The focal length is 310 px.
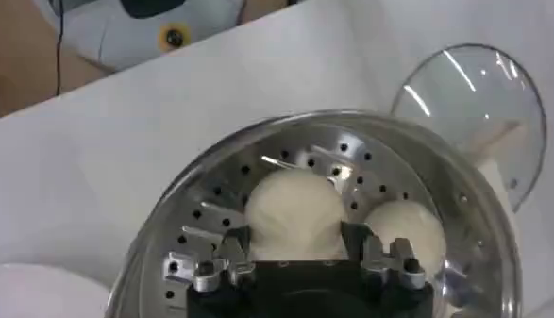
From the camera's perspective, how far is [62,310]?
358 millimetres

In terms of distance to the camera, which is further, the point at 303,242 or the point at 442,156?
the point at 442,156

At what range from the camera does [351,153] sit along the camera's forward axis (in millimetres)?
272

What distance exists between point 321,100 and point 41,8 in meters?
0.851

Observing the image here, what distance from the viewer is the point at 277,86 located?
16.09 inches

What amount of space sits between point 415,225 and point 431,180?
0.045 meters

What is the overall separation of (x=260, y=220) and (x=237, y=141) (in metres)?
0.049

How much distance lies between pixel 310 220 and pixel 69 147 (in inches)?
12.62

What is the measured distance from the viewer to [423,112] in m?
0.453

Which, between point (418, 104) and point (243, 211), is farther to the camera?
point (418, 104)

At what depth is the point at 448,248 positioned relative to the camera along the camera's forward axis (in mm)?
284

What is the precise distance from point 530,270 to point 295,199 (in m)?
0.557

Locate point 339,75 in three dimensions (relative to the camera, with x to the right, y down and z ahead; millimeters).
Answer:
(87, -117, 426)

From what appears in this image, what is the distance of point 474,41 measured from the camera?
1.541 ft

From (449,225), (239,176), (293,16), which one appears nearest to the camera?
(239,176)

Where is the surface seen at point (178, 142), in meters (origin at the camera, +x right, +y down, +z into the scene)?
(-0.122, -0.020, 0.385)

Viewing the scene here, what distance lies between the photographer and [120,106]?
0.369 metres

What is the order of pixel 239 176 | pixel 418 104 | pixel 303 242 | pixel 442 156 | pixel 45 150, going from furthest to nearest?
1. pixel 418 104
2. pixel 45 150
3. pixel 239 176
4. pixel 442 156
5. pixel 303 242

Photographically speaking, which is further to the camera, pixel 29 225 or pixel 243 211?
pixel 29 225

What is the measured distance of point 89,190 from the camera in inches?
14.41

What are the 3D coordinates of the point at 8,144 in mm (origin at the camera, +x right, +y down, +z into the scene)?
(-300, -16, 347)

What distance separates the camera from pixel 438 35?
0.456m

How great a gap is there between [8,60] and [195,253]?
3.548 feet
